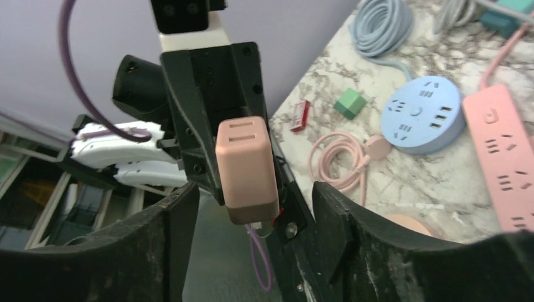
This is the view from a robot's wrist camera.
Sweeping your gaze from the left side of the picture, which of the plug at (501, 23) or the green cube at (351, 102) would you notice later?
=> the plug
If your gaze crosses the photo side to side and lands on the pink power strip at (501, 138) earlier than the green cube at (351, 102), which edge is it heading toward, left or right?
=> left
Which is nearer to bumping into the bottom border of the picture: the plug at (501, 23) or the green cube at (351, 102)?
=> the green cube
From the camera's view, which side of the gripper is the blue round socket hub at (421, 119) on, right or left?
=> right
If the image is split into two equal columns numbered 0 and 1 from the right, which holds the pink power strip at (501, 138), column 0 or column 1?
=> column 0
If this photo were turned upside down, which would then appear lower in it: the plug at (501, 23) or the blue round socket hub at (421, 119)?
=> the plug
